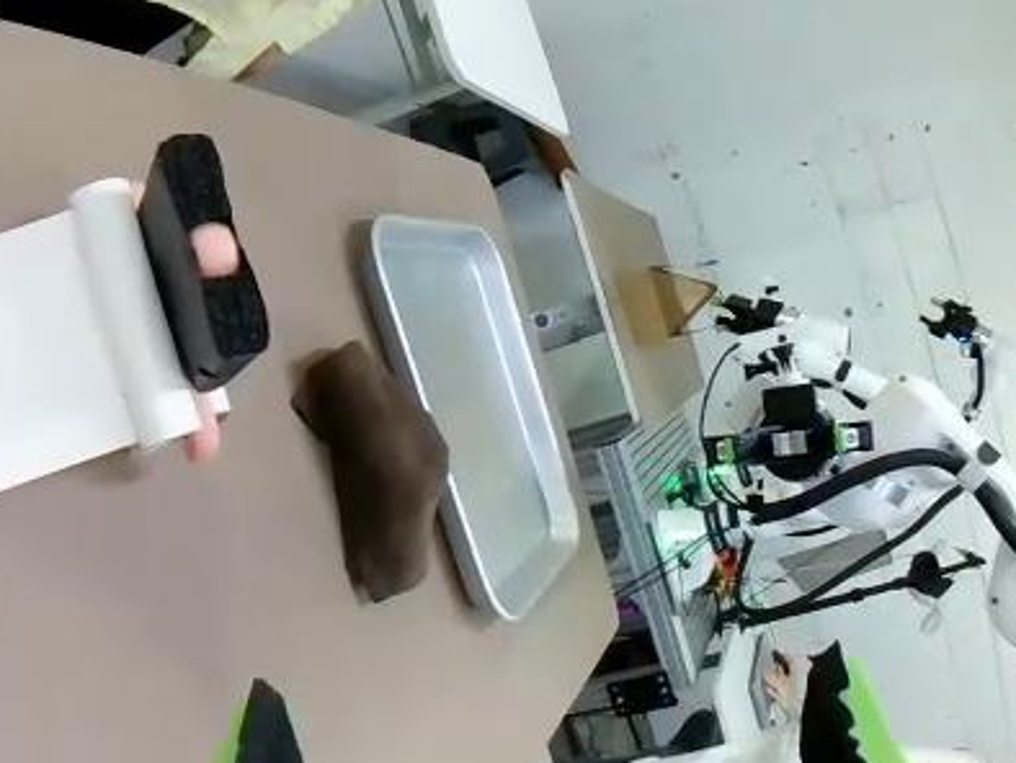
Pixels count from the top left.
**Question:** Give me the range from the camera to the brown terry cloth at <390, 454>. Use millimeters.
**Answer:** 606 mm

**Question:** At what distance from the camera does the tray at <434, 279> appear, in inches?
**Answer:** 34.2 in

